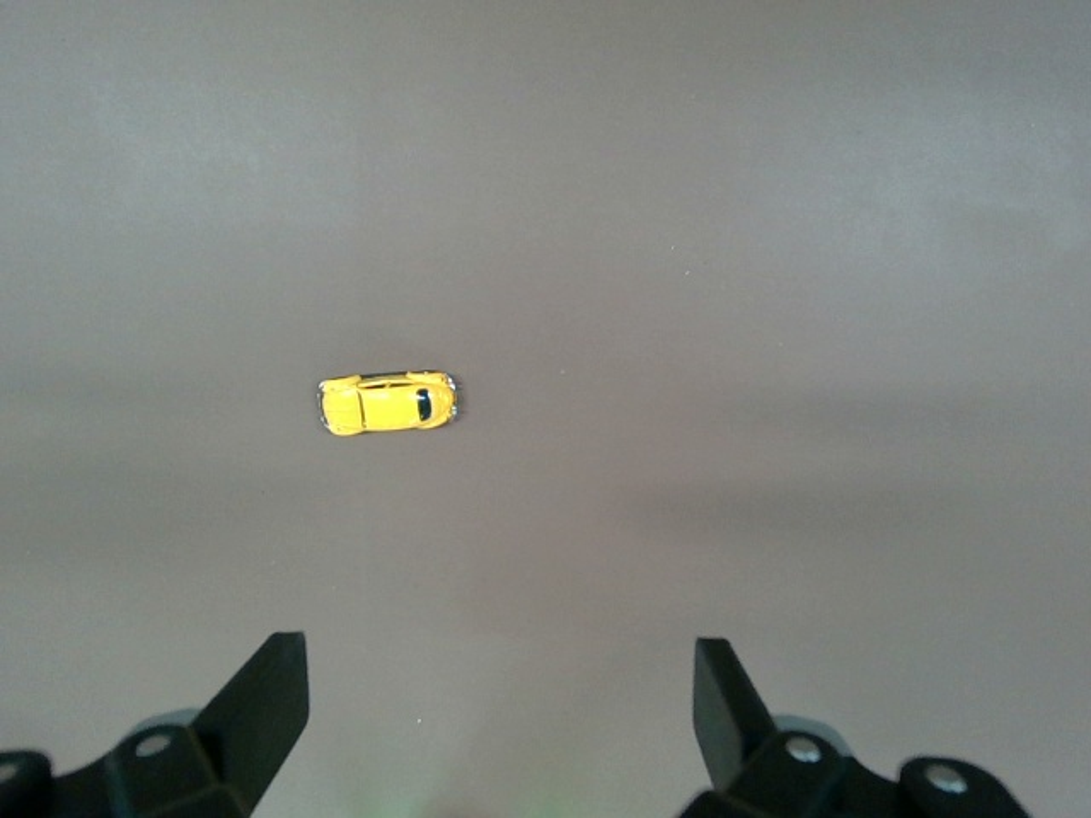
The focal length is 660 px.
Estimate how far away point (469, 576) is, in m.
0.582
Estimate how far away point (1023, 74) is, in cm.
48.8
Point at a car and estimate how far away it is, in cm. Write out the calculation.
Pixel: (389, 404)
Edges: (321, 407), (457, 399)
Size in the image = √((457 - 321)² + (407 - 399)²) = 136 px
True size ≈ 10.8 cm
Depth = focal length · true size / size in the image = 660 · 10.8 / 136 = 52.4 cm
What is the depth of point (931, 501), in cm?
56.3
